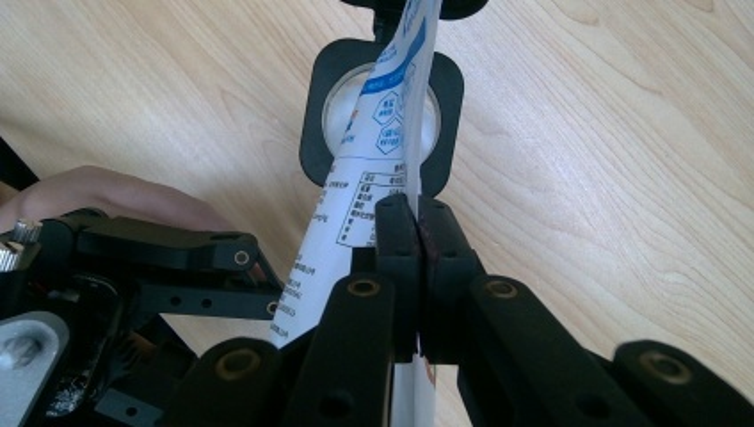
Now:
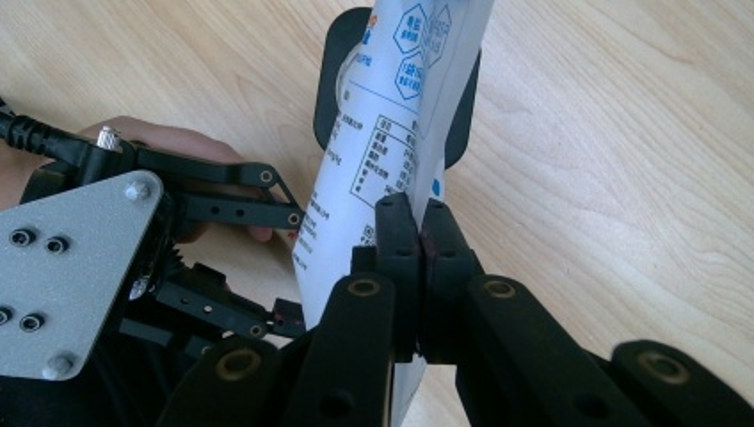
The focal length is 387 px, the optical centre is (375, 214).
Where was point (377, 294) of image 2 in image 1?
on the gripper
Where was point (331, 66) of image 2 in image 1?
[317, 96]
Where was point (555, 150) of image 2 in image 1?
[532, 173]
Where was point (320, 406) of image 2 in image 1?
on the gripper
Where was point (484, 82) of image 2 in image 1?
[467, 105]
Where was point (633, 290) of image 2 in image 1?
[601, 308]
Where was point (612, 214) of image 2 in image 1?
[583, 235]
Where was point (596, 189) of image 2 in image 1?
[569, 211]
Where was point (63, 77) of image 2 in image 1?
[37, 83]
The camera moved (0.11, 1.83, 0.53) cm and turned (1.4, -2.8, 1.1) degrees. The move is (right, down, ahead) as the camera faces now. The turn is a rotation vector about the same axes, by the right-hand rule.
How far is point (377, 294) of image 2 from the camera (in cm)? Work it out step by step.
In image 1: it moves with the camera, so can't triangulate
Estimated depth ≈ 7.3 cm
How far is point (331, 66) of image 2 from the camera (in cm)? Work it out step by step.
In image 1: (317, 96)
Lens distortion: small
With the camera's turn undone = (317, 96) rotated by (-1.4, 2.8, -1.1) degrees = (334, 108)
Disparity in y = 108 - 66 = 42 px
Pixels from centre = 108 - 214 = -106 px
Depth = (focal length * move down - pixels from centre * move ahead) / disparity = (387 * 1.83 - (-106) * 0.53) / 42 = (708.21 - (-56.18)) / 42 = 764.39 / 42 = 18.2 cm
